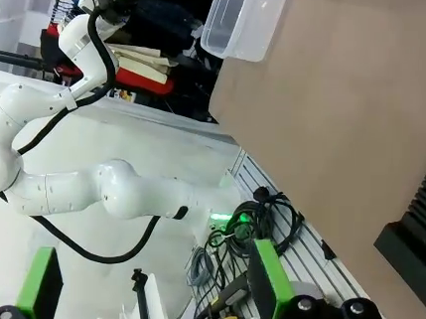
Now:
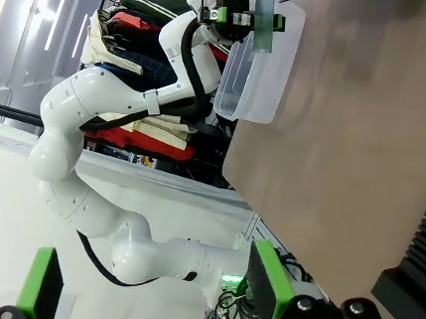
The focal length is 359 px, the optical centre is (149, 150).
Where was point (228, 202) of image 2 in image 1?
[212, 136]
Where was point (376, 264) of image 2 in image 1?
[379, 216]
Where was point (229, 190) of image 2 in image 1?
[212, 123]
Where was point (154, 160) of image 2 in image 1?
[133, 94]
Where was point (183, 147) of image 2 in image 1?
[163, 81]
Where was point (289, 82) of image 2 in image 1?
[281, 20]
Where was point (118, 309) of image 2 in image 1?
[103, 245]
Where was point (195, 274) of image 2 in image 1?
[185, 210]
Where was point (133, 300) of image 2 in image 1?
[119, 234]
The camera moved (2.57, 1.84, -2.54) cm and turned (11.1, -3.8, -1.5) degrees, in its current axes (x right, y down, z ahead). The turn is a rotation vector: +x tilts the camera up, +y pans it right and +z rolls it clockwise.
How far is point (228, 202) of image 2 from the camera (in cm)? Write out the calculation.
In image 1: (212, 136)
Lens distortion: small
Without the rotation = (212, 136) rotated by (-11.1, 3.8, 1.5) degrees = (237, 208)
Shift in x = 237 - 228 = 9 px, too small to triangulate
Depth ≈ 219.1 cm
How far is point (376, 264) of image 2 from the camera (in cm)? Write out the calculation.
In image 1: (379, 216)
Lens distortion: too large to triangulate
Depth ≈ 37.3 cm
